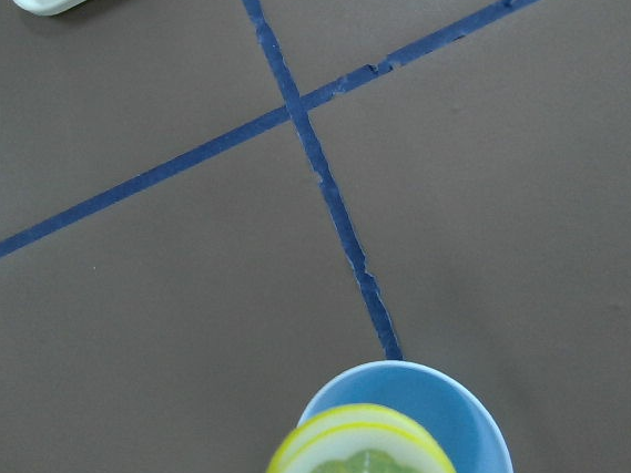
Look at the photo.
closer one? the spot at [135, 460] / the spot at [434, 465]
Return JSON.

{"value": "spot at [434, 465]"}

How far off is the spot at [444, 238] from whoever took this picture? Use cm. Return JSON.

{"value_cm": 26.8}

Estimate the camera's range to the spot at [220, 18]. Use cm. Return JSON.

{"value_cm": 31.6}

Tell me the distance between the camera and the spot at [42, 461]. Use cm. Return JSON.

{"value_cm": 30.5}

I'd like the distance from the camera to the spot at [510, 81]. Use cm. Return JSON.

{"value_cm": 27.0}

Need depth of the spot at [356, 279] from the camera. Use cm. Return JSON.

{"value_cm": 27.6}

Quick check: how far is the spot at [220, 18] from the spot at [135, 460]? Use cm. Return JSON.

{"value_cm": 26.7}

